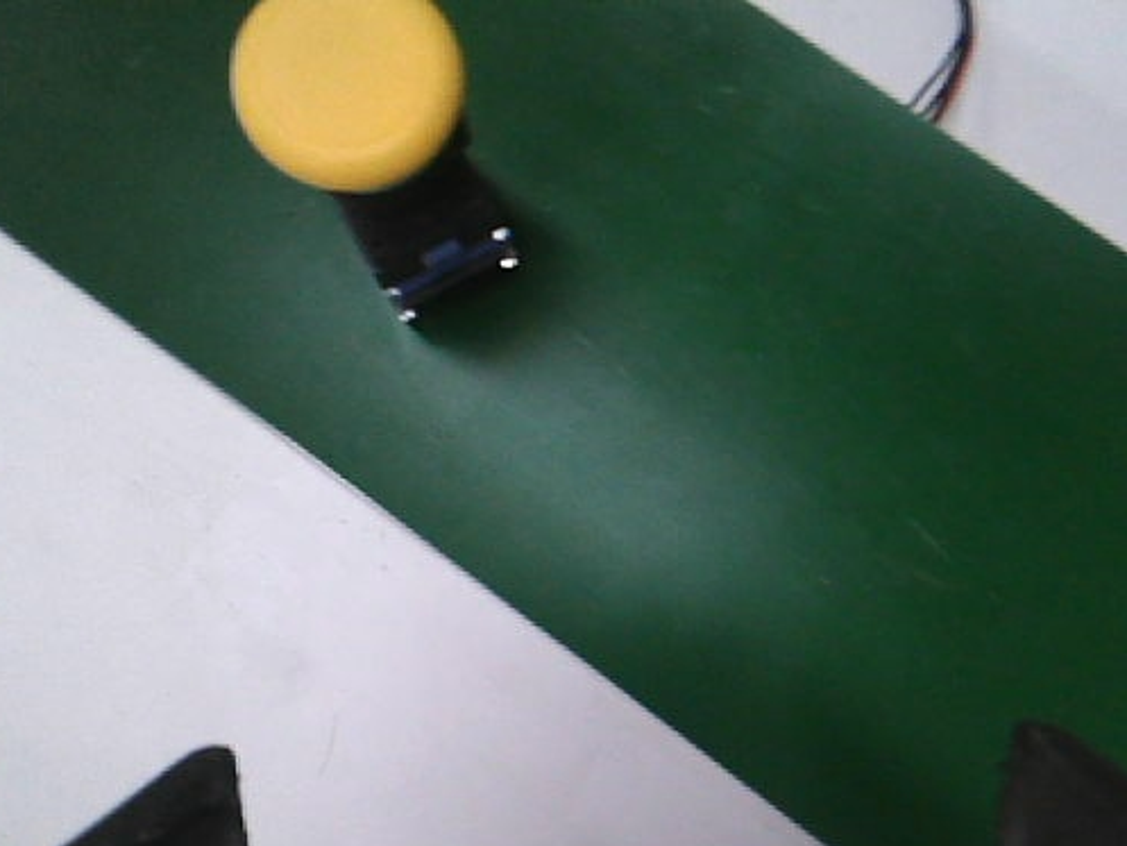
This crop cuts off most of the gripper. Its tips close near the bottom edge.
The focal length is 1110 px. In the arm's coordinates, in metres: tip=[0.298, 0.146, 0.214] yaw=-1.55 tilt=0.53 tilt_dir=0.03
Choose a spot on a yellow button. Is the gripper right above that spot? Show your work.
Yellow button: pixel (343, 85)
Spot straight below the gripper: (645, 753)
Offset right in the picture ≈ -0.041 m
Offset up in the picture ≈ 0.102 m
Picture right, in the arm's axes = (cos(yaw), sin(yaw)) = (cos(-1.55), sin(-1.55)) = (0.021, -1.000)
Picture up, in the arm's axes = (-sin(yaw), cos(yaw)) = (1.000, 0.021)
Move = offset right × picture right + offset up × picture up = -0.041 × (0.021, -1.000) + 0.102 × (1.000, 0.021) = (0.101, 0.043) m
New position = tip + move = (0.298, 0.146) + (0.101, 0.043) = (0.399, 0.189) m
Length of the move = √(0.101² + 0.043²) = 0.110 m
Lined up (within 0.02 m)? 0.110 ≥ 0.02, so no
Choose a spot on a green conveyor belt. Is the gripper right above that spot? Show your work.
Green conveyor belt: pixel (833, 441)
Spot straight below the gripper: (645, 753)
Offset right in the picture ≈ 0.043 m
Offset up in the picture ≈ 0.071 m
Picture right, in the arm's axes = (cos(yaw), sin(yaw)) = (cos(-1.55), sin(-1.55)) = (0.021, -1.000)
Picture up, in the arm's axes = (-sin(yaw), cos(yaw)) = (1.000, 0.021)
Move = offset right × picture right + offset up × picture up = 0.043 × (0.021, -1.000) + 0.071 × (1.000, 0.021) = (0.072, -0.042) m
New position = tip + move = (0.298, 0.146) + (0.072, -0.042) = (0.370, 0.104) m
Length of the move = √(0.072² + (-0.042)²) = 0.083 m
Lined up (within 0.02 m)? 0.083 ≥ 0.02, so no
